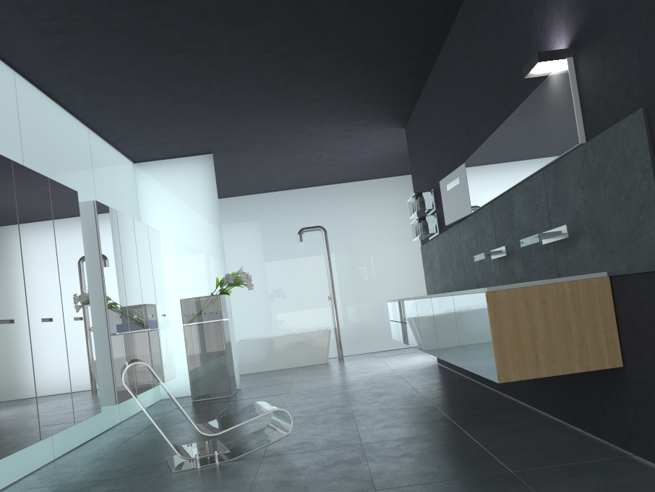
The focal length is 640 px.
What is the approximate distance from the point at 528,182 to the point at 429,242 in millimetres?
4471

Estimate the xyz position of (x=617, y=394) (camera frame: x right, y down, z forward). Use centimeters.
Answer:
(175, 89, 382)

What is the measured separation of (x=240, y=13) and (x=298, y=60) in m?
1.33

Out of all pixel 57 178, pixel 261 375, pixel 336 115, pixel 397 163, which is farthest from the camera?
pixel 397 163

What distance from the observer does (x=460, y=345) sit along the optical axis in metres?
4.59

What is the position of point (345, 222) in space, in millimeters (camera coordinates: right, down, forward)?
(390, -513, 14118)

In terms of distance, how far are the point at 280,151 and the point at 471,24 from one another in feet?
17.4

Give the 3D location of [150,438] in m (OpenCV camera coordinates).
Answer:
(-1.82, 1.97, 6.51)

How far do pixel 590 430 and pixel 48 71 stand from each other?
5.89m

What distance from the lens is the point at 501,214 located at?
5.67 metres

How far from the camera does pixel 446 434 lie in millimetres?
4897

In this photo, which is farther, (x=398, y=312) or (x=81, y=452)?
(x=398, y=312)

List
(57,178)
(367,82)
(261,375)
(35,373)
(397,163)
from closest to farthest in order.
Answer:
(35,373), (57,178), (367,82), (261,375), (397,163)

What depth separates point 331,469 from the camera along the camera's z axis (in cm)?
430

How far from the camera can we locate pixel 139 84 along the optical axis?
281 inches

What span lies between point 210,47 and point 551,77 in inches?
140

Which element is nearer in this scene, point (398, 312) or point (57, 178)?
point (57, 178)

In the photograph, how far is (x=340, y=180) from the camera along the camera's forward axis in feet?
45.7

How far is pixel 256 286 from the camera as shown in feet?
45.8

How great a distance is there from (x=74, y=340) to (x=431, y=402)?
11.5 ft

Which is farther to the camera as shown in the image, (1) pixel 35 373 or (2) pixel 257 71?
(2) pixel 257 71

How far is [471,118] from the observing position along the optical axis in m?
6.37

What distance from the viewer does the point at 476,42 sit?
5.89 m
